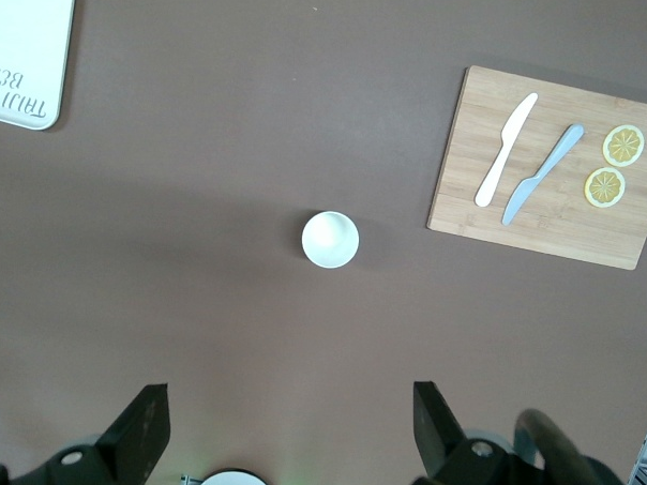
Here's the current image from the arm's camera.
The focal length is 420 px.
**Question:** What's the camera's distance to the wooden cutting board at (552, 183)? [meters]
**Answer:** 0.613 m.

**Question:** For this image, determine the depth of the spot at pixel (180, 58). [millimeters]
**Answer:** 583 mm.

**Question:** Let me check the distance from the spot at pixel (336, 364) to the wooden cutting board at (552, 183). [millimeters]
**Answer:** 432 mm.

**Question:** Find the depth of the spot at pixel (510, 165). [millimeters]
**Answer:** 605 mm.

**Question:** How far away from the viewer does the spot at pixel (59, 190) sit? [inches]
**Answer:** 24.3 in.

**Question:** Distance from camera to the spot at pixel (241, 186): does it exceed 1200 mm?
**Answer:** No.

